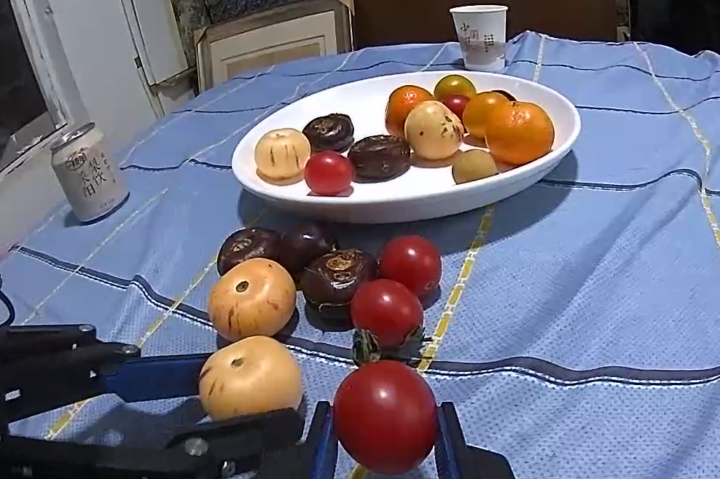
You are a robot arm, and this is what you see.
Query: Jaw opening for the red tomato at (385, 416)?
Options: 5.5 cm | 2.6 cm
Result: 2.6 cm
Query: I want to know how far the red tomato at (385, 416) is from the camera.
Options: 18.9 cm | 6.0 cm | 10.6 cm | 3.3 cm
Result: 10.6 cm
